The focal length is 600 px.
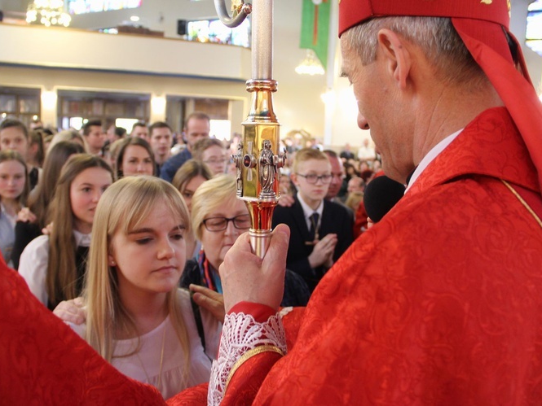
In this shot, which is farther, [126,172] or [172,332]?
[126,172]

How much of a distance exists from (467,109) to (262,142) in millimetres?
389

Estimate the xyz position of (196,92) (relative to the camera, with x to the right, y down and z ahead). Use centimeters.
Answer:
(-233, -349, 1903)

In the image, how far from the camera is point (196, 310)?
2.28 metres

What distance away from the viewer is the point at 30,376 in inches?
41.4

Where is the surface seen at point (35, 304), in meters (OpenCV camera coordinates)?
(-0.43, 0.19, 1.11)

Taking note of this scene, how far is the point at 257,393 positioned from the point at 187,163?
2.84m

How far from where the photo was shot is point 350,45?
119cm

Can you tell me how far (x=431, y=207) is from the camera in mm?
926

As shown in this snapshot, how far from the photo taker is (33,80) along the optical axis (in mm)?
17627

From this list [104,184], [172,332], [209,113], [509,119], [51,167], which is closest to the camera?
[509,119]

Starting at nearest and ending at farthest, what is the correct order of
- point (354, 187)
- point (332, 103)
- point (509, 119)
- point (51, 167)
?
point (509, 119) → point (51, 167) → point (354, 187) → point (332, 103)

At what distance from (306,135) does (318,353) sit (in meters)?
19.9

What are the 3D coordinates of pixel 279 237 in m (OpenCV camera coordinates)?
(0.02, 0.07, 1.25)

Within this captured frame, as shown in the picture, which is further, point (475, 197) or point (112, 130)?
point (112, 130)

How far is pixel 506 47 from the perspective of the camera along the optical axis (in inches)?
43.6

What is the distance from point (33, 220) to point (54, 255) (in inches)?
32.7

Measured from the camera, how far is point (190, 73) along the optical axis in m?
18.7

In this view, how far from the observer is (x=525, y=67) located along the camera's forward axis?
1.18 m

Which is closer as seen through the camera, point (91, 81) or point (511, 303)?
point (511, 303)

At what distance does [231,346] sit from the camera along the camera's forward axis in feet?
3.76

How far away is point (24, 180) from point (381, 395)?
392cm

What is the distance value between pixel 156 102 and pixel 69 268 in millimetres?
16500
